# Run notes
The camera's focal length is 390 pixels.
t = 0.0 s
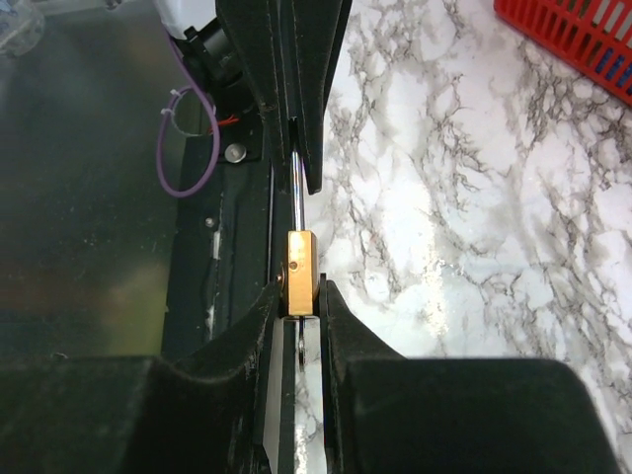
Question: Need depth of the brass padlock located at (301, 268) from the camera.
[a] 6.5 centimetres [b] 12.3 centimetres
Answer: b

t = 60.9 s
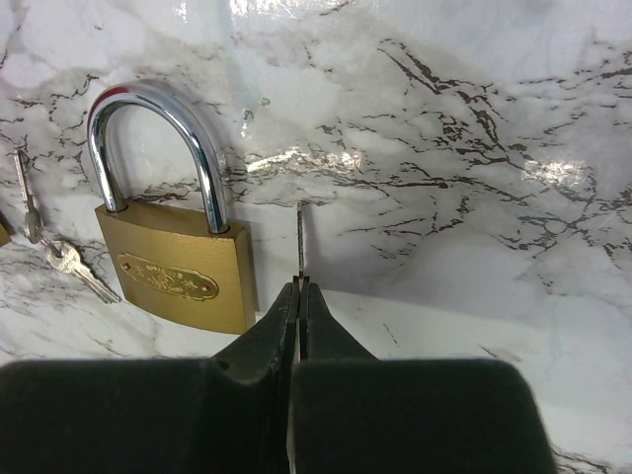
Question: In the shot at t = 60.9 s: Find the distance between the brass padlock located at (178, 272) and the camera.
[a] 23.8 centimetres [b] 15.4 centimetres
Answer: b

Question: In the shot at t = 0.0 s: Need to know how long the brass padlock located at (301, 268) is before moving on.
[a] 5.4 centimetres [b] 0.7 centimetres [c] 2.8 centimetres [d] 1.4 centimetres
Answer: c

